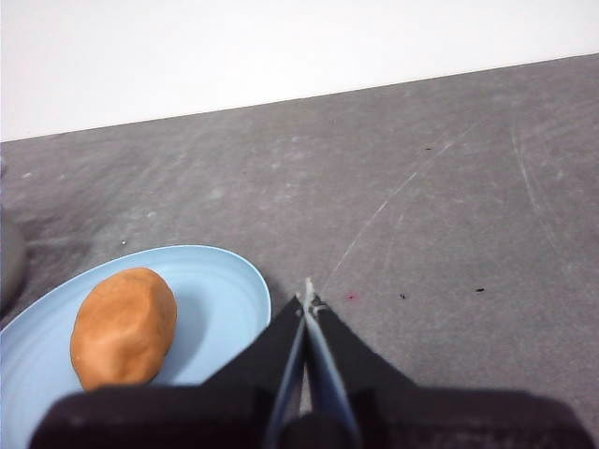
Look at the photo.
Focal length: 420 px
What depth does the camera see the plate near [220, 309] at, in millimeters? 320
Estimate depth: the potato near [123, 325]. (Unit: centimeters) 24.3
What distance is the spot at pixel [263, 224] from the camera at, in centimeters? 42.0
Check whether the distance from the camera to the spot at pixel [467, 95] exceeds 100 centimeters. No.
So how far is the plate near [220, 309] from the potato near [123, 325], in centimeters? 8.7
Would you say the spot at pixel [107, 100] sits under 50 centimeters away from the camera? No.
